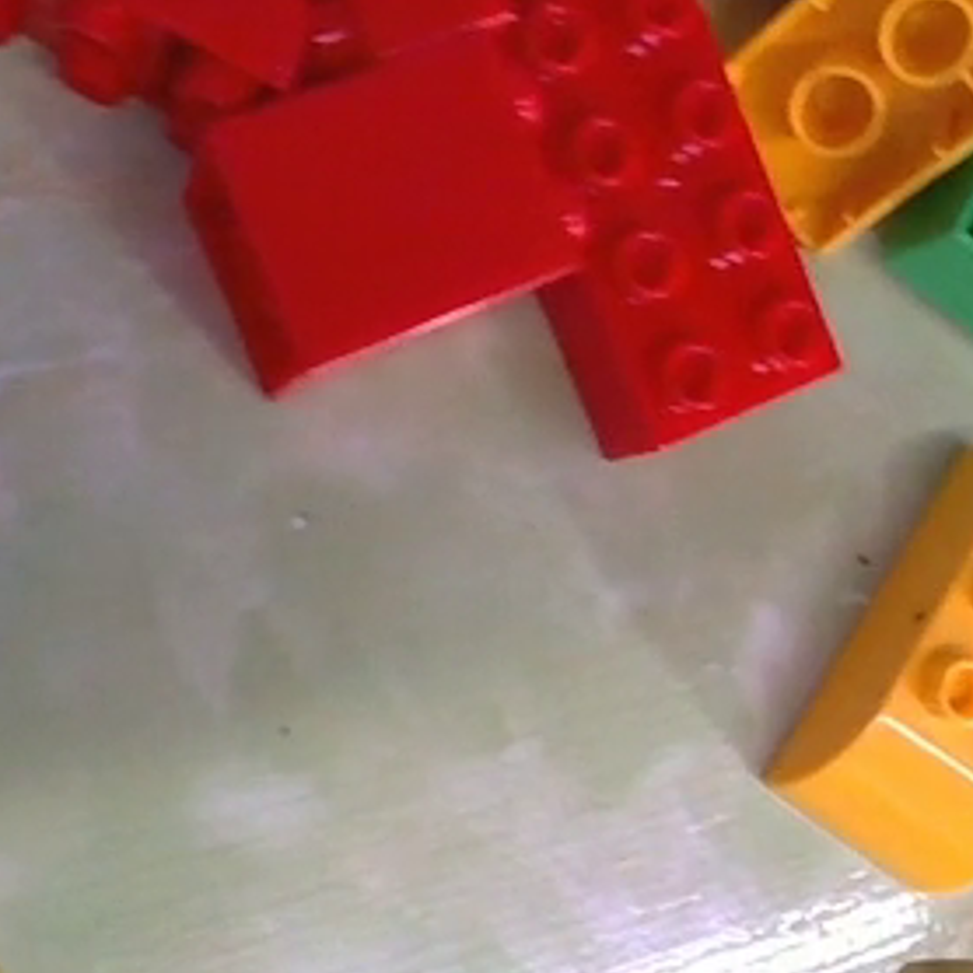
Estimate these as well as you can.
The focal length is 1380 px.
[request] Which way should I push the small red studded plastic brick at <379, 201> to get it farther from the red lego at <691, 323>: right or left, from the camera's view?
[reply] left
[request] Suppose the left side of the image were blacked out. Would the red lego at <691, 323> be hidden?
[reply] no
